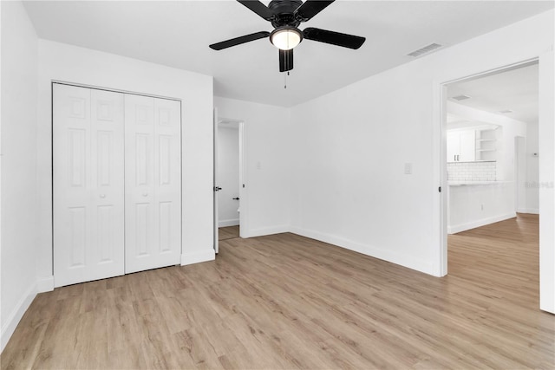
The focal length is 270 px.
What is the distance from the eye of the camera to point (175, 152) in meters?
3.43

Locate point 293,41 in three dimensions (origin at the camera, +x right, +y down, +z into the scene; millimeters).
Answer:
(119, -1067, 1976)

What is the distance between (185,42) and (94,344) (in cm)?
276

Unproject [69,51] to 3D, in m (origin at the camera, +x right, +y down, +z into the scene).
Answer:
(-2.19, -1.41, 2.81)

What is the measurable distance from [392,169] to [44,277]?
4141 millimetres

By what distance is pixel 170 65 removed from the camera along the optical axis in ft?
10.9

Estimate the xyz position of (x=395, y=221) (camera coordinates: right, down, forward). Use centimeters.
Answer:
(156, 48, 351)

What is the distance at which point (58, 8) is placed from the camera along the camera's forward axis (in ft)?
7.23

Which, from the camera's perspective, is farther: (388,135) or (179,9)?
(388,135)

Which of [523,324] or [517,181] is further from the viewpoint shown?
[517,181]

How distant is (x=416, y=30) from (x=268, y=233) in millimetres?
3898

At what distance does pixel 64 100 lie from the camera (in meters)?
2.81

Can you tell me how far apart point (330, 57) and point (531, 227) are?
5916 mm

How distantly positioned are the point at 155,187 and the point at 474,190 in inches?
243

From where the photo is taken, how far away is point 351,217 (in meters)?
4.18

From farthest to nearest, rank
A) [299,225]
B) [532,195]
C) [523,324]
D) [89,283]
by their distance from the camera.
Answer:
[532,195]
[299,225]
[89,283]
[523,324]

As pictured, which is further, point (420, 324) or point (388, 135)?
point (388, 135)

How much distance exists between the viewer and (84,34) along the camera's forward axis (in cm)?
260

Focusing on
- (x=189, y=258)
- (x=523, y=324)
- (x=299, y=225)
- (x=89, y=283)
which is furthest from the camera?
(x=299, y=225)

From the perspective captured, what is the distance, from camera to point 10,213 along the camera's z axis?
1.98 m

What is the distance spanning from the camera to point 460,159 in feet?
24.4

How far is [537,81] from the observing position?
13.4 ft

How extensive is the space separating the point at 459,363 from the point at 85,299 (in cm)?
304
